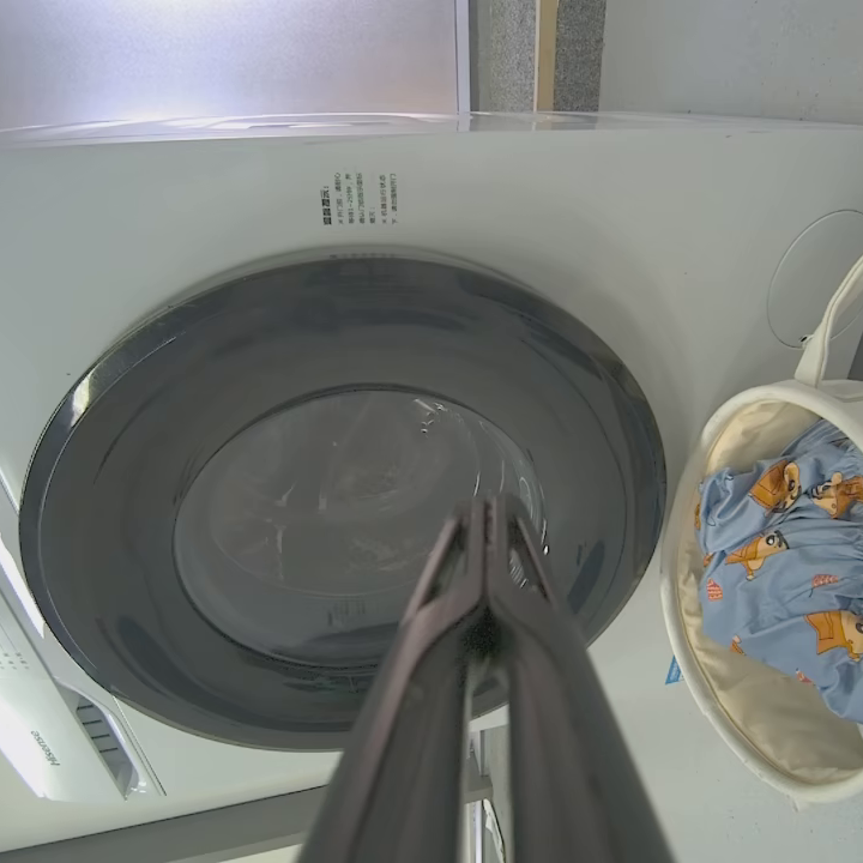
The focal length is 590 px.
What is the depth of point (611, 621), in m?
0.558
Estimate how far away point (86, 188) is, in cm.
33.6
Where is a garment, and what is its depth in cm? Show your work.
Position in the image: (809, 585)
Opposite edges: (802, 434), (815, 685)
Apparent span = √((815 - 802)² + (685 - 434)²) = 251 px
Real span ≈ 18.2 cm
Distance from the camera = focal length · real span / apparent span = 590 · 18.2 / 251 = 42.8 cm
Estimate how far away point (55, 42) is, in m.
0.876
